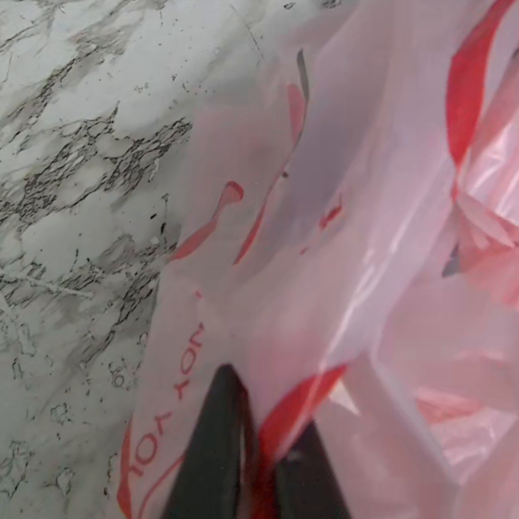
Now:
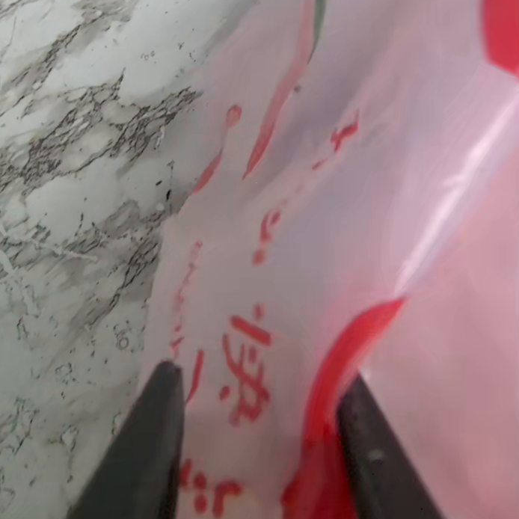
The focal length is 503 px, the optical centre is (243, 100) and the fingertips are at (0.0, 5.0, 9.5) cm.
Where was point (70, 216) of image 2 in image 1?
[65, 252]
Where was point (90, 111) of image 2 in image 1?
[85, 144]
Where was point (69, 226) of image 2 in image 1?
[65, 263]
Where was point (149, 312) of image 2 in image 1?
[145, 351]
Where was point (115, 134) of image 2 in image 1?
[110, 167]
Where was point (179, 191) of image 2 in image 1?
[173, 225]
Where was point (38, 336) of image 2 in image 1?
[33, 376]
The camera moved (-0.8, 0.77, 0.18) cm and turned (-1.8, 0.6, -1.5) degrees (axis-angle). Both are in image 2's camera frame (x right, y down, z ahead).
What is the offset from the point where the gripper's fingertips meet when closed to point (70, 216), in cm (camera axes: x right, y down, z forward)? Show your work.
Same point in image 1: (65, 252)
Lens distortion: small, but non-square pixels can throw off triangulation
Depth ≈ 29.5 cm
Right of the camera ≈ -10.1 cm
Down from the camera ≈ 6.4 cm
Offset = (right, down, depth) - fingertips = (-10.1, 6.4, 29.5) - (0.0, 5.0, 9.5) = (-10.1, 1.4, 20.0) cm
Would closing now pinch that exact spot? no
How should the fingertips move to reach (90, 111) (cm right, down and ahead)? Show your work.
Same point in image 1: (85, 144)
Lens distortion: small, but non-square pixels can throw off triangulation
Depth ≈ 32.5 cm
Right of the camera = (x - centre x) * depth / focal length = (90 - 243) * 32.5 / 503 = -9.9 cm
Down from the camera = (y - centre y) * depth / focal length = (111 - 100) * 32.5 / 503 = 0.7 cm
Offset = (right, down, depth) - fingertips = (-9.9, 0.7, 32.5) - (0.0, 5.0, 9.5) = (-9.9, -4.3, 23.0) cm
Would closing now pinch that exact spot? no
